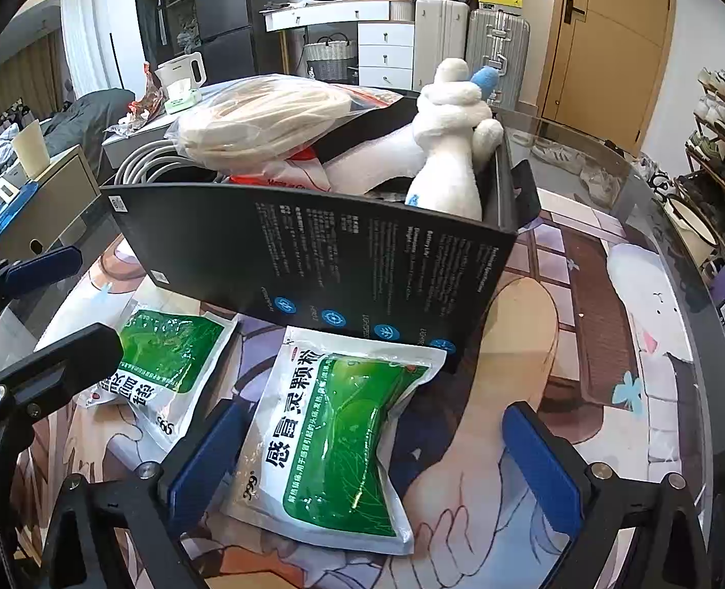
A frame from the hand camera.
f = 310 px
1. The spot at pixel (561, 358) or the spot at pixel (585, 421): which one is farther away from the camera?
spot at pixel (561, 358)
2. distance the spot at pixel (217, 494) and the spot at pixel (489, 139)
(in cm) Round it.
17
3. Depth to the spot at pixel (172, 246), please. (in cm) Round it.
12
4. Is the spot at pixel (250, 265) less than 6 centimetres from the camera? Answer yes or no.
No
